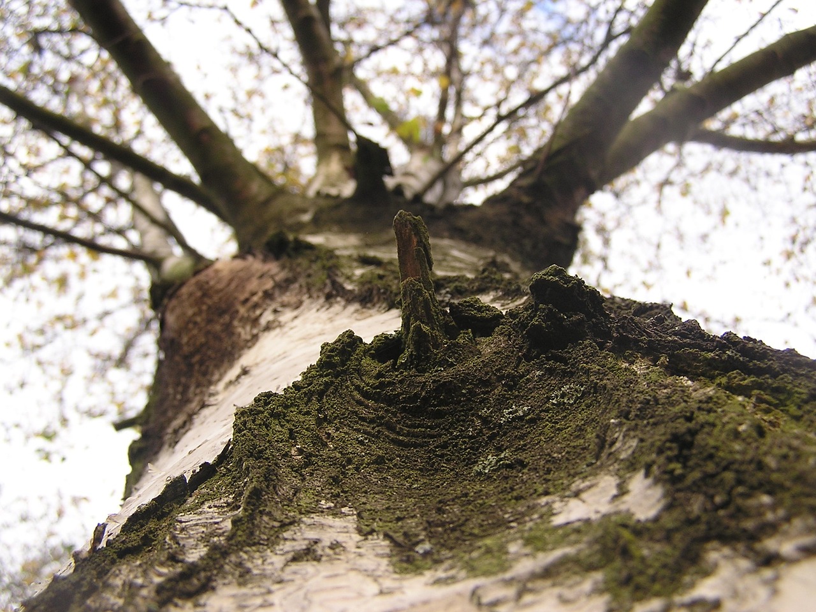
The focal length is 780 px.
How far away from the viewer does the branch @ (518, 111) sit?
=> 4.5 feet
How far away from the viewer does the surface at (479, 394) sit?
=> 2.3 feet
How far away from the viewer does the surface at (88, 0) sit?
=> 4.5 feet
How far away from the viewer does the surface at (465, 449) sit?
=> 2.2 feet
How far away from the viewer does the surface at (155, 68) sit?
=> 4.6 feet
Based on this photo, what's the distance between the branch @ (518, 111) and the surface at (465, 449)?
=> 2.7 feet
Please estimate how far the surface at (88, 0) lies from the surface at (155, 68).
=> 0.5 feet
